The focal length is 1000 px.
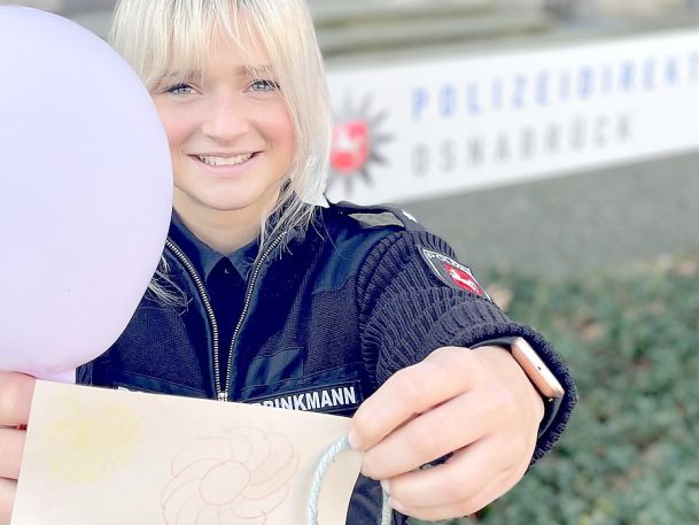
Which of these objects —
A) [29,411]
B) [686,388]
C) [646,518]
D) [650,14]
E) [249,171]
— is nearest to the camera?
[29,411]

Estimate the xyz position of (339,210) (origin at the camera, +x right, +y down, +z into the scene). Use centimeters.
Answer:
(-1, -7, 129)

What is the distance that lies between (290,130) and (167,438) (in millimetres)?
396

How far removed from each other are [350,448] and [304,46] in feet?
1.53

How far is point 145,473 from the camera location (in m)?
0.97

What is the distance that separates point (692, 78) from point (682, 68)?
2.4 inches

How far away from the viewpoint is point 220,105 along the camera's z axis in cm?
111

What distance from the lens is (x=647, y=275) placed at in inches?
157

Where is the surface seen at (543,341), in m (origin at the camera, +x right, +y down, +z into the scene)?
(0.21, 0.08, 1.07)

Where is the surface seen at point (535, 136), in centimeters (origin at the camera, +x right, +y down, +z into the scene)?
(54, -37, 294)

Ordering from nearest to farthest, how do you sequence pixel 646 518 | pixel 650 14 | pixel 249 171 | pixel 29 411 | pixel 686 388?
1. pixel 29 411
2. pixel 249 171
3. pixel 646 518
4. pixel 686 388
5. pixel 650 14

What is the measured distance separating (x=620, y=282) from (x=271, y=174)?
2975mm

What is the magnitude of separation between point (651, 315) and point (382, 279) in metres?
2.49

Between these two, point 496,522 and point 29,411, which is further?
point 496,522

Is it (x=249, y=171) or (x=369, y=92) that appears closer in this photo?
(x=249, y=171)

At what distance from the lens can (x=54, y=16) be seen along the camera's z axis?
3.01ft

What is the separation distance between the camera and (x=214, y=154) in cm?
115

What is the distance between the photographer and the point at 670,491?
2493mm

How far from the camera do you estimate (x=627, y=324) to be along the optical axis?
3.32m

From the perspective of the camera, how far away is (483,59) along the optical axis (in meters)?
2.79

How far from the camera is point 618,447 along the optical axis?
2727 mm

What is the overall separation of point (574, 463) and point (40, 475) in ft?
6.38
